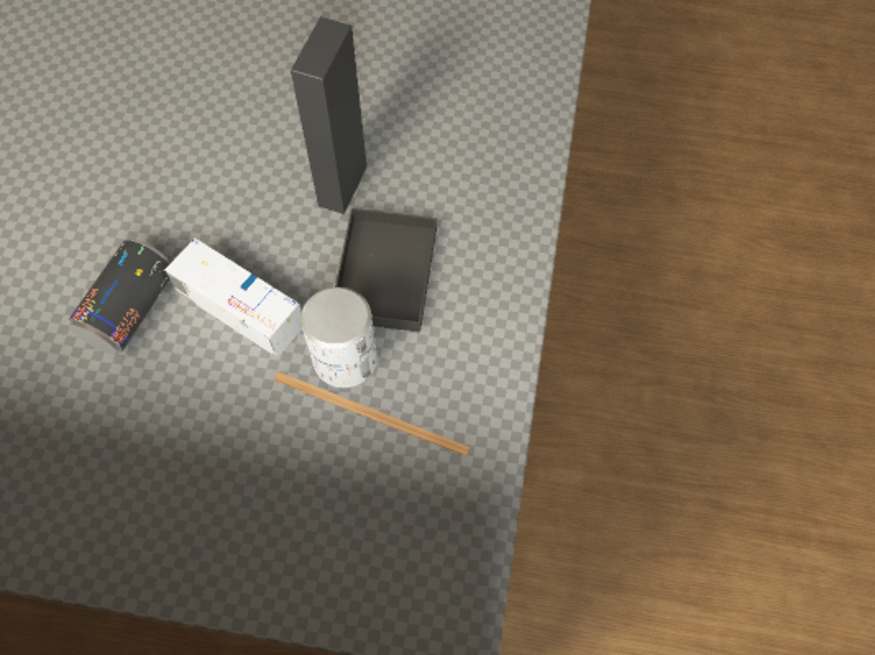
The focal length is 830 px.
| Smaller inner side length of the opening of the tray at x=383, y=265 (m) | 0.102 m |
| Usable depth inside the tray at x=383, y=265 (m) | 0.020 m |
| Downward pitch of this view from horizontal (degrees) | 63 degrees |
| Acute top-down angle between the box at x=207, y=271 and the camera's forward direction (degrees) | 57 degrees |
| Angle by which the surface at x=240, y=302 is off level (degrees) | 0 degrees |
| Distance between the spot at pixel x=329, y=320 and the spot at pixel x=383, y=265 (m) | 0.179 m |
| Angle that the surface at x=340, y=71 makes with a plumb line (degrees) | 0 degrees |
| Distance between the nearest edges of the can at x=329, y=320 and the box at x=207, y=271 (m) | 0.030 m |
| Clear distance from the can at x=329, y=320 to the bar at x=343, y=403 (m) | 0.008 m |
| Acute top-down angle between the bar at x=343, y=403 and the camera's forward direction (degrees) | 69 degrees |
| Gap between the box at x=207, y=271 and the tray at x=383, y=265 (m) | 0.031 m |
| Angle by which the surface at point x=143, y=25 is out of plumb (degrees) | 90 degrees |
